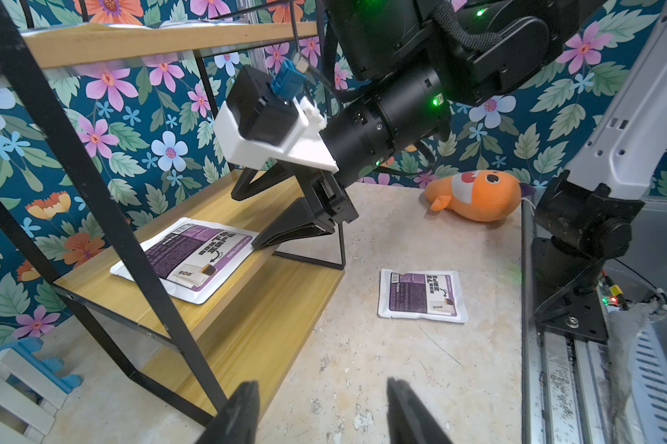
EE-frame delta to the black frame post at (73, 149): Left 0.117 meters, up 0.068 meters and forward 0.067 meters.
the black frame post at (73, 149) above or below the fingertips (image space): Above.
